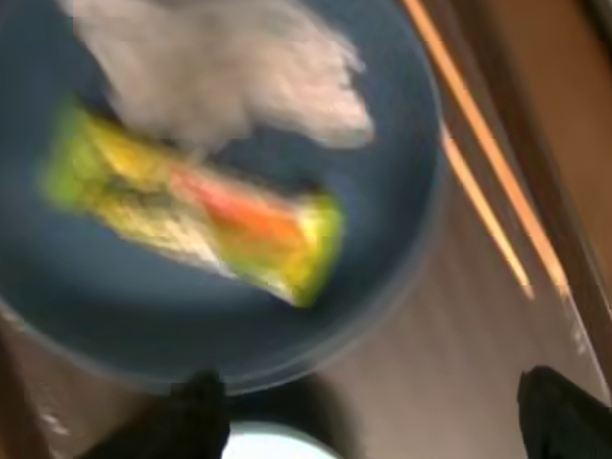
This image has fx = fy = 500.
To lose sight of the wrapper as quickly as possible by panning, which way should the camera go, left or right?
A: right B: left
A
In the picture, is moving to the wrapper from the centre a move away from or towards the left edge?
A: towards B: away from
A
